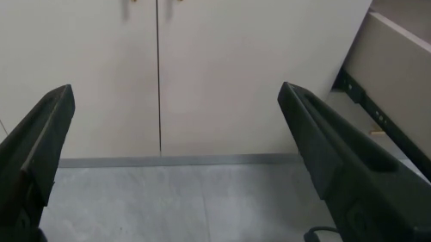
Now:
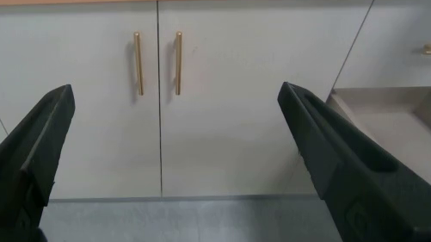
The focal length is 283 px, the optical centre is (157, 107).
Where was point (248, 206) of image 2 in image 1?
[259, 167]
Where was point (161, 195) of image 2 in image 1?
[160, 153]
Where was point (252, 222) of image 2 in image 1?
[265, 187]
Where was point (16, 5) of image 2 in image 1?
out of view
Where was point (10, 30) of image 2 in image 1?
out of view
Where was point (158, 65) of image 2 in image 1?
out of view
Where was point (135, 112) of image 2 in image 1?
[127, 33]
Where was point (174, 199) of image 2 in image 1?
[175, 163]
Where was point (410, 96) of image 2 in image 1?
out of view
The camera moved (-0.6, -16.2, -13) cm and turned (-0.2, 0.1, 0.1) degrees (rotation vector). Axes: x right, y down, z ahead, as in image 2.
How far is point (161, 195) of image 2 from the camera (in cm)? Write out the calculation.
Match in image 1: (160, 153)
Lens distortion: small
Without the rotation = (160, 153) rotated by (0.2, -0.1, -0.1) degrees = (160, 152)
Disparity in y = 152 - 195 = -43 px
Pixels from centre = 152 - 107 = 45 px
Depth = (focal length * move down - pixels from centre * move ahead) / disparity = (283 * (-16.2) - 45 * (-13)) / (-43) = (-4584.6 - (-585)) / (-43) = -3999.6 / (-43) = 93.0 cm
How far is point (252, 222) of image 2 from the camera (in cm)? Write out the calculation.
Match in image 1: (265, 187)
Lens distortion: small
Without the rotation = (265, 187) rotated by (0.2, -0.1, -0.1) degrees = (264, 186)
Disparity in y = 186 - 222 = -36 px
Pixels from centre = 186 - 107 = 79 px
Depth = (focal length * move down - pixels from centre * move ahead) / disparity = (283 * (-16.2) - 79 * (-13)) / (-36) = (-4584.6 - (-1027)) / (-36) = -3557.6 / (-36) = 98.8 cm
